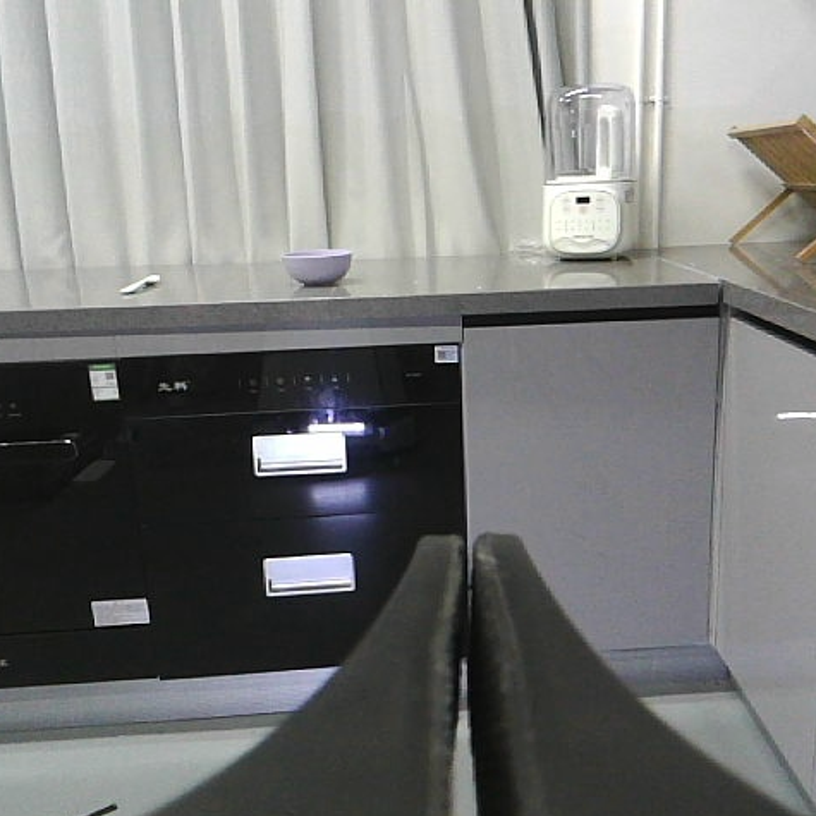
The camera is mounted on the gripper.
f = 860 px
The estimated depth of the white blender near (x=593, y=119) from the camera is 1839 millimeters.
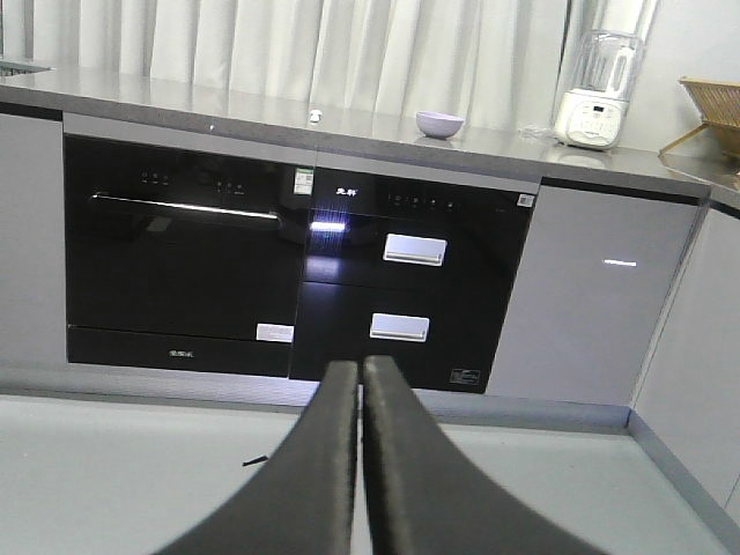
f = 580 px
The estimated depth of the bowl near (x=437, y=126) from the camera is 1533 millimeters.
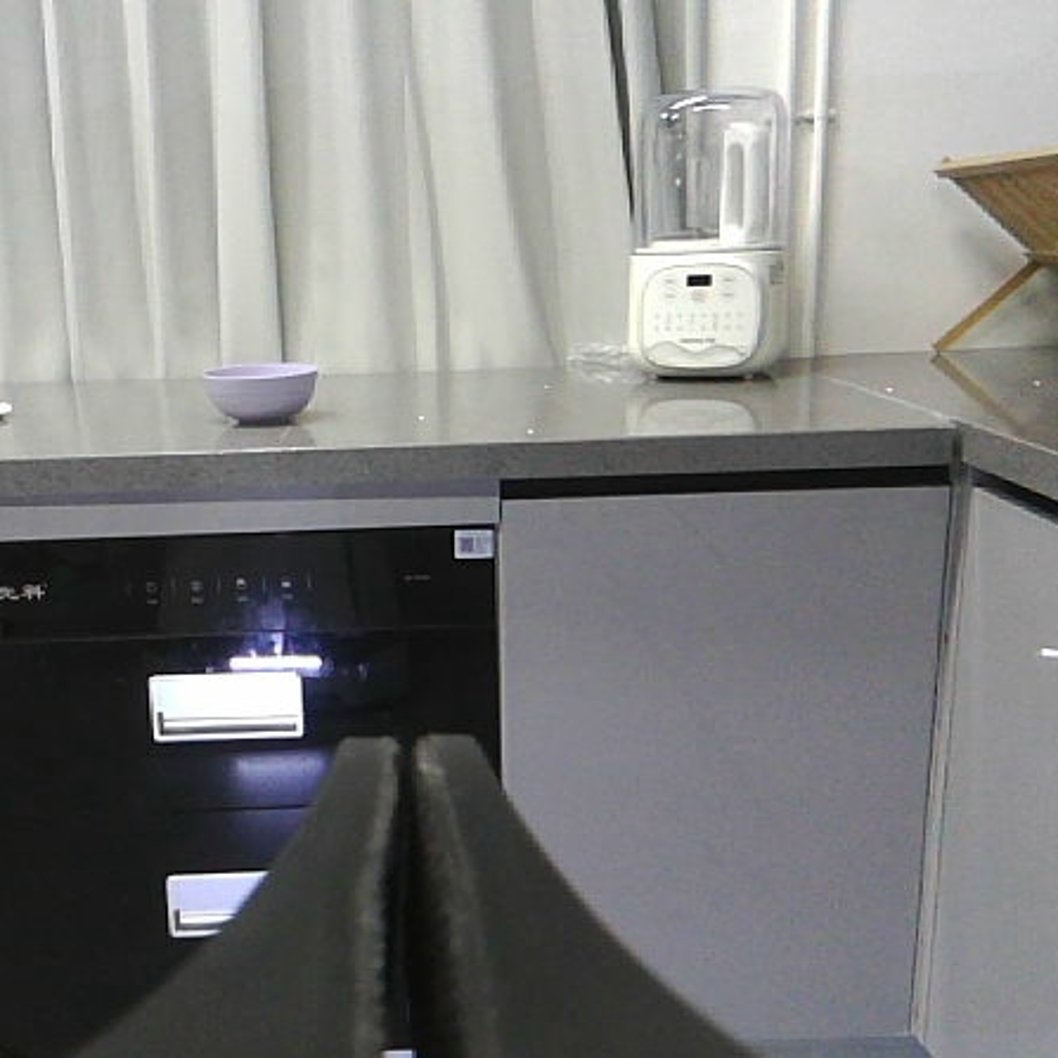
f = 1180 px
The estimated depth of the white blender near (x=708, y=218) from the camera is 1581 millimeters.
